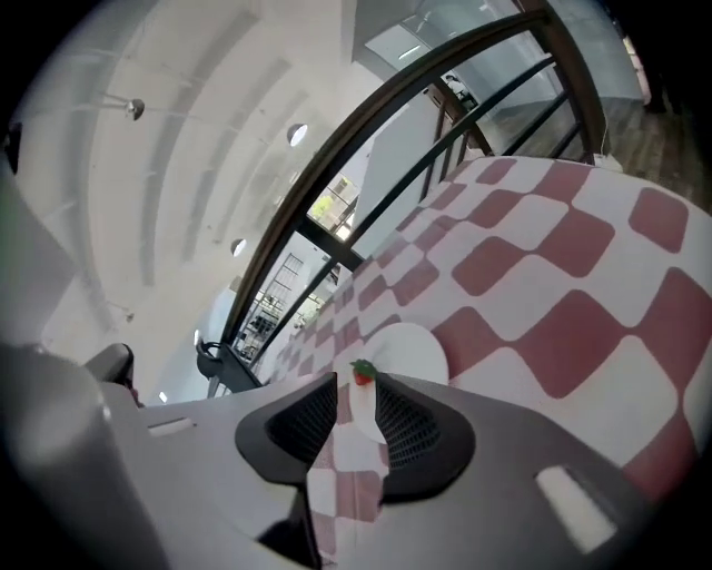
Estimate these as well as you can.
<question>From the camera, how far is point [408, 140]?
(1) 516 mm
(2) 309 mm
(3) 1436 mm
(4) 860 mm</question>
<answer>3</answer>
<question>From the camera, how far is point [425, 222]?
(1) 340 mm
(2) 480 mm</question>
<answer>1</answer>
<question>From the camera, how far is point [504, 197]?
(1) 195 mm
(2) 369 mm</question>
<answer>1</answer>
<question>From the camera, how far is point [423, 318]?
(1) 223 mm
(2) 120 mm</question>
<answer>1</answer>
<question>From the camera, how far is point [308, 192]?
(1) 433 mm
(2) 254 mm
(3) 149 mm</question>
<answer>1</answer>
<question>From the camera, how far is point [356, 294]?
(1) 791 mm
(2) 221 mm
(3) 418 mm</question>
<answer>3</answer>
